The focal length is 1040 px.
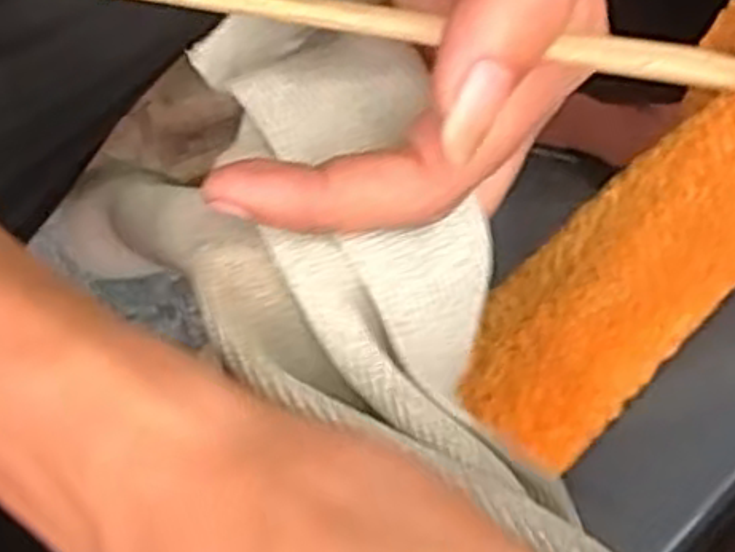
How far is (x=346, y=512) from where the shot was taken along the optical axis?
7.78 inches

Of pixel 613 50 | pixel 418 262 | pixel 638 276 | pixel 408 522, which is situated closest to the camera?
pixel 408 522

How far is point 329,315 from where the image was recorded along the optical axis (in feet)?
0.783

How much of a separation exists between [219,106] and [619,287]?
313mm

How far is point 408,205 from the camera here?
9.18 inches

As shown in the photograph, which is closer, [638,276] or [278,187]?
[278,187]

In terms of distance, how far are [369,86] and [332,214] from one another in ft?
0.178

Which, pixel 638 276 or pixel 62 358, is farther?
pixel 638 276

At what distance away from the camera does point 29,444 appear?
222 millimetres

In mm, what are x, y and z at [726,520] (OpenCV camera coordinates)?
(111, 76, 342)

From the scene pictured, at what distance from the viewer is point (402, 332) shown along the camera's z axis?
241 millimetres

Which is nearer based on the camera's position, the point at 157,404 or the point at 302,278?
the point at 157,404

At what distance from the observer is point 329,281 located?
240 millimetres

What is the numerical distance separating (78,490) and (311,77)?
0.125m

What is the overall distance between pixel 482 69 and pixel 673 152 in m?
0.182

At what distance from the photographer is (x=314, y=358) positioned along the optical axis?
0.253 meters

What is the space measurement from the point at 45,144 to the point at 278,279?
169mm

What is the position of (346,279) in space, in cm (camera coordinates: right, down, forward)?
(-0.5, 0.1, 24.1)

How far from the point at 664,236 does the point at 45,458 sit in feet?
0.719

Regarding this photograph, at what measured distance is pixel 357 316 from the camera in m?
0.239

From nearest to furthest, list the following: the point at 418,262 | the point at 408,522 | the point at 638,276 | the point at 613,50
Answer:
the point at 408,522 → the point at 613,50 → the point at 418,262 → the point at 638,276

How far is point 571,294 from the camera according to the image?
35.2cm

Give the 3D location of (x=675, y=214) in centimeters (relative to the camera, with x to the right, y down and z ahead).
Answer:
(10.1, -2.1, 35.8)
